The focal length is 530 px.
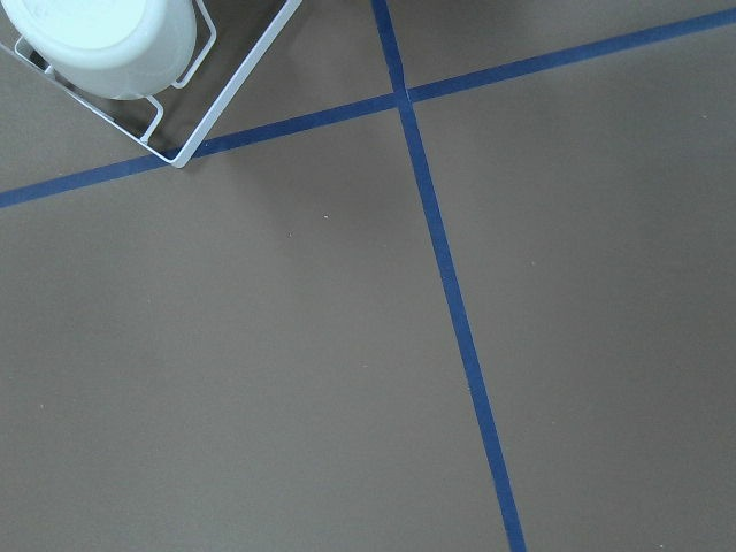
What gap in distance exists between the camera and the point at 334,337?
345 mm

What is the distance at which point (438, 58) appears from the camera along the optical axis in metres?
0.348

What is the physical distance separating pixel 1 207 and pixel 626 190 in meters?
0.406

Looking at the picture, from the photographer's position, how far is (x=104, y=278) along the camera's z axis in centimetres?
34.8

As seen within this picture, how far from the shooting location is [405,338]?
34.4 cm

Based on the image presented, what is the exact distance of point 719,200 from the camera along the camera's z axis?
0.344 m

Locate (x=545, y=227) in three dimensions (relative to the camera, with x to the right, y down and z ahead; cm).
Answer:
(11.4, -3.4, 34.5)

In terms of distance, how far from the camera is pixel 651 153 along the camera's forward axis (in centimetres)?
34.5

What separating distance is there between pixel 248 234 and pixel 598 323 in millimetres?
232

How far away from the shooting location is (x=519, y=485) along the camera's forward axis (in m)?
0.342

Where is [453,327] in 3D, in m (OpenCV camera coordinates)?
(0.055, 0.031, 0.344)

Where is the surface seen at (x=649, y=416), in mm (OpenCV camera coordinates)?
(179, 88, 341)

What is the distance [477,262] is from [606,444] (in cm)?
14.2

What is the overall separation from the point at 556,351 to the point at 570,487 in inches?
3.42

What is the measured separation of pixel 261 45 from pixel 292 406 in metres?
0.232

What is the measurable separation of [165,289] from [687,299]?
33.6 centimetres

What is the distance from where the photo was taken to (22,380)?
34.7 centimetres

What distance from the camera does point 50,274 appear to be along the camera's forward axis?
348 mm
